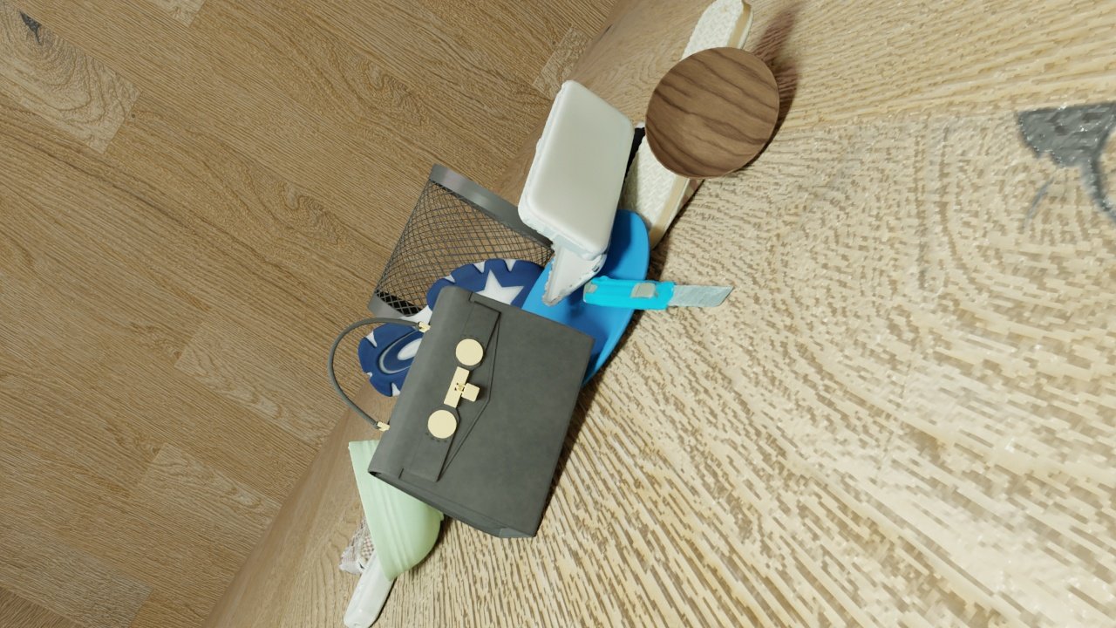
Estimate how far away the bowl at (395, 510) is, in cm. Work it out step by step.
Edges: (350, 442), (395, 578)
Actual size across the line of sight ≈ 15.3 cm
Size in pixels = √((395 − 350)² + (578 − 442)²) = 143 px
Focal length ≈ 800 px
Distance from the camera = focal length × actual size ÷ size in pixels = 800 × 15.3 ÷ 143 = 85.6 cm
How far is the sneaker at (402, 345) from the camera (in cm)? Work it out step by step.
Edges: (369, 381), (534, 262)
Actual size across the line of sight ≈ 25.1 cm
Size in pixels = √((534 − 369)² + (381 − 262)²) = 203 px
Distance from the camera = focal length × actual size ÷ size in pixels = 800 × 25.1 ÷ 203 = 98.9 cm
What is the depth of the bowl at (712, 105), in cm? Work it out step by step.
Edges: (645, 113), (779, 113)
Actual size across the line of sight ≈ 11.7 cm
Size in pixels = 779 − 645 = 134 px
Distance from the camera = focal length × actual size ÷ size in pixels = 800 × 11.7 ÷ 134 = 69.9 cm
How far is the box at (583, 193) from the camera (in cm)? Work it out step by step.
Edges: (594, 93), (545, 303)
Actual size across the line of sight ≈ 21.4 cm
Size in pixels = √((594 − 545)² + (303 − 93)²) = 216 px
Distance from the camera = focal length × actual size ÷ size in pixels = 800 × 21.4 ÷ 216 = 79.3 cm
